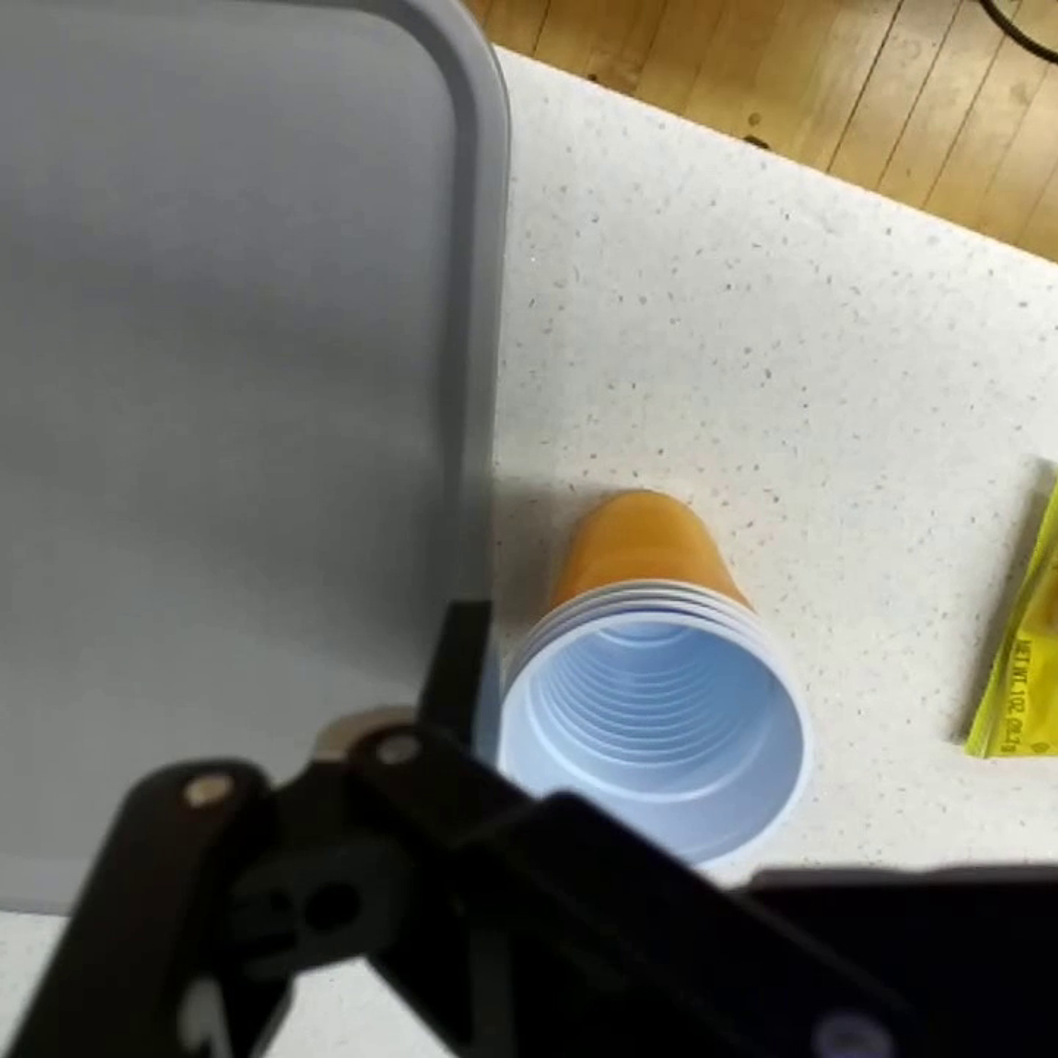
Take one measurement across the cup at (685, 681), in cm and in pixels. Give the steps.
Actual span ≈ 8.6 cm
Opposite edges: (544, 618), (808, 737)
Span in pixels = √((808 - 544)² + (737 - 618)²) = 290 px
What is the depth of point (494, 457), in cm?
42.1
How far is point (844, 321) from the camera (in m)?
0.398
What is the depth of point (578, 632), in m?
0.308
